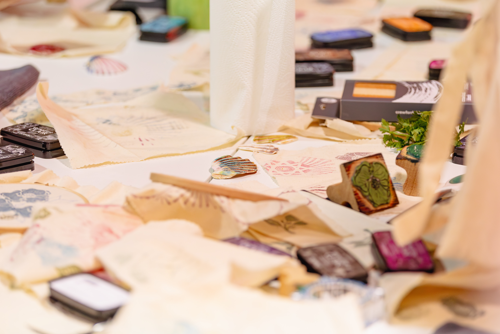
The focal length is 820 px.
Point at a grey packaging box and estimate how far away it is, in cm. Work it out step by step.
Position in the image: (399, 102)
Opposite edges: (340, 103), (471, 99)
Size in pixels = √((471 − 340)² + (103 − 99)²) = 131 px
True size ≈ 18.6 cm
Depth = focal length × true size / size in pixels = 820 × 18.6 / 131 = 116.4 cm
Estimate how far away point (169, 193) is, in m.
0.859
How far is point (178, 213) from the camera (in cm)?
85.6
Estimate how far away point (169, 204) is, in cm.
85.5
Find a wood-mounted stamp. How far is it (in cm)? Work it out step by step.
Position in the image: (364, 186)
Opposite edges: (326, 188), (392, 185)
Size in pixels = √((392 − 326)² + (188 − 185)²) = 66 px
True size ≈ 7.2 cm
Depth = focal length × true size / size in pixels = 820 × 7.2 / 66 = 89.5 cm
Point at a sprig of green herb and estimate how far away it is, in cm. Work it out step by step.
Position in the image: (410, 130)
Opposite edges: (382, 132), (464, 125)
Size in pixels = √((464 − 382)² + (132 − 125)²) = 82 px
True size ≈ 10.8 cm
Depth = focal length × true size / size in pixels = 820 × 10.8 / 82 = 108.0 cm
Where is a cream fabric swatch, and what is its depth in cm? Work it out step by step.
Position in the image: (131, 129)
Opposite edges: (55, 127), (239, 136)
Size in pixels = √((239 − 55)² + (136 − 127)²) = 184 px
True size ≈ 25.8 cm
Depth = focal length × true size / size in pixels = 820 × 25.8 / 184 = 115.0 cm
